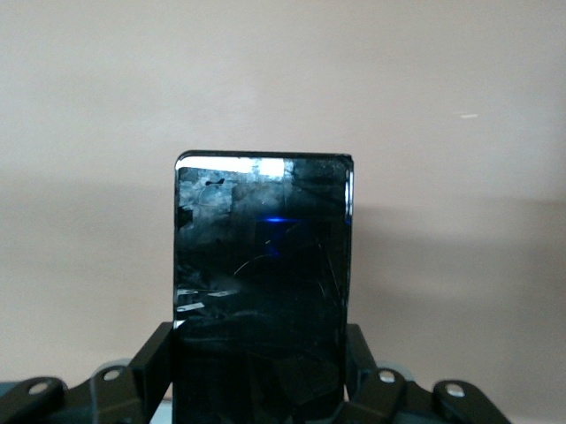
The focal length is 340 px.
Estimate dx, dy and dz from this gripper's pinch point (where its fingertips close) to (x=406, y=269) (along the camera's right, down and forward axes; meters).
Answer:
(0.124, -0.007, 0.156)

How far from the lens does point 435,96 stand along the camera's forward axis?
30.0cm

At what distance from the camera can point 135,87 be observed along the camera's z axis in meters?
0.312

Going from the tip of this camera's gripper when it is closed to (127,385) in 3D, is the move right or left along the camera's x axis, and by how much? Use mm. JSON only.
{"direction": "left", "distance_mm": 38}

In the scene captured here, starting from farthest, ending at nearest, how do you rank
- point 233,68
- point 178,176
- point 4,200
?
point 4,200 > point 233,68 > point 178,176

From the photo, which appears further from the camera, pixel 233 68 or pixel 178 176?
pixel 233 68

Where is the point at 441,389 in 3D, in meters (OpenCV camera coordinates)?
(0.047, 0.053, 0.102)

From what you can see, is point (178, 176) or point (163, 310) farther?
point (163, 310)

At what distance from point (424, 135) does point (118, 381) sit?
0.292m

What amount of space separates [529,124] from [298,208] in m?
0.279

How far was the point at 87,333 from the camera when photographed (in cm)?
34.3

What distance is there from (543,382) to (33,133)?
54.2 centimetres

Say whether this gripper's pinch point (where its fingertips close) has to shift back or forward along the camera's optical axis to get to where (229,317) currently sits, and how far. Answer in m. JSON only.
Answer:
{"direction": "back", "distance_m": 0.029}

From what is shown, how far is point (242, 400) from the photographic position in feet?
0.446

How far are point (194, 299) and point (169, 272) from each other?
0.212 m

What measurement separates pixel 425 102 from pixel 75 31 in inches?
12.72

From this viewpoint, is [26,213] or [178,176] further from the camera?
[26,213]

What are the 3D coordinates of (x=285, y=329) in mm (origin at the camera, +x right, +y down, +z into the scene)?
(0, 46, 134)

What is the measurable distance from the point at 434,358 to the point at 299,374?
0.822ft

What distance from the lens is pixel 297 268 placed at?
133mm

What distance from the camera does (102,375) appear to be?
10.9 centimetres

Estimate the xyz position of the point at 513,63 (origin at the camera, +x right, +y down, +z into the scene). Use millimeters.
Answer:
(197, -130, 293)

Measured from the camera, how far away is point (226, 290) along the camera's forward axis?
135mm

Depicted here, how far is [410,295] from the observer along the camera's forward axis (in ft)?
1.057

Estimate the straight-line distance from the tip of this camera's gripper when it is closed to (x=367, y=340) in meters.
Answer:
0.199

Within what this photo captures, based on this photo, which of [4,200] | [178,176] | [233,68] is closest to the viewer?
[178,176]

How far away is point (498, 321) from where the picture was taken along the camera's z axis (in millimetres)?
321
